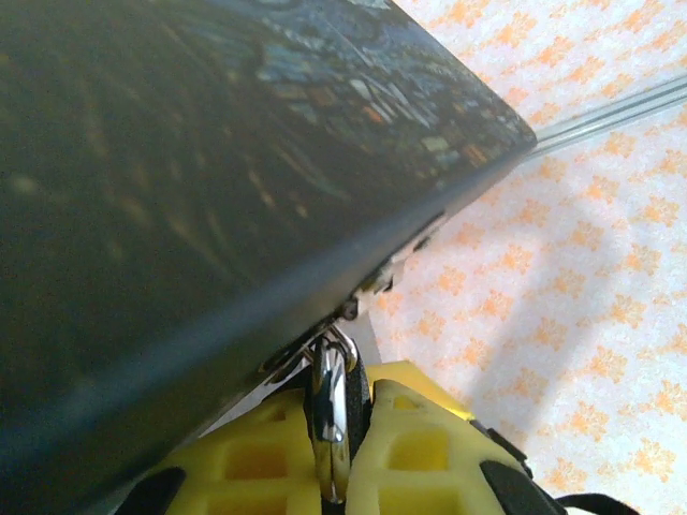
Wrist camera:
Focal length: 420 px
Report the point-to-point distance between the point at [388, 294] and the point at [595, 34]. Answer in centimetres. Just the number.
52.9
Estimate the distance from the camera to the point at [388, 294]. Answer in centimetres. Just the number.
82.1
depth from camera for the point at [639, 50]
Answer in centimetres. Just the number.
66.3
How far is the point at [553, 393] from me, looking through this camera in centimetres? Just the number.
67.7
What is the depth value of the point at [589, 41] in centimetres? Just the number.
62.1
